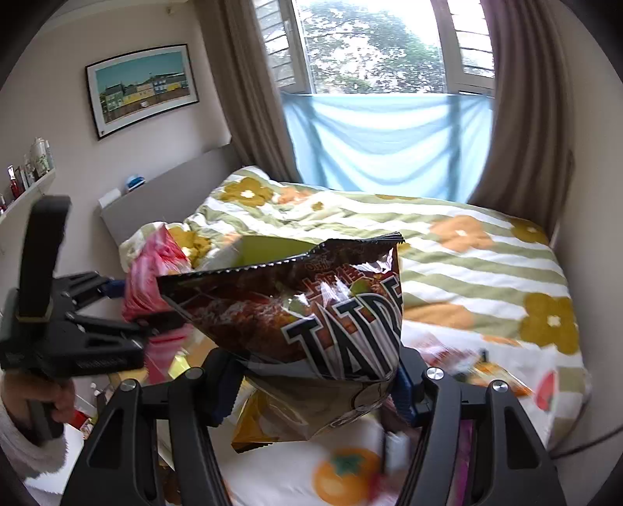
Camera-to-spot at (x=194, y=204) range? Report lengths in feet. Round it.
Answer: 4 ft.
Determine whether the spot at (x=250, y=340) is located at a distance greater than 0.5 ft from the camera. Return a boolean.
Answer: False
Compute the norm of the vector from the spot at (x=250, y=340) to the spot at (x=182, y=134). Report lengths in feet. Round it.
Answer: 5 ft.
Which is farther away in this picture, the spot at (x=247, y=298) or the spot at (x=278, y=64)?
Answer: The spot at (x=278, y=64).
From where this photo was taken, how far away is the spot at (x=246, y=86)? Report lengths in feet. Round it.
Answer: 4 ft.
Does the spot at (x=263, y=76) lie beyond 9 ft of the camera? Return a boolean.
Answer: False
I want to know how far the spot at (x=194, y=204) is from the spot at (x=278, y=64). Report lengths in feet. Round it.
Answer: 4 ft.
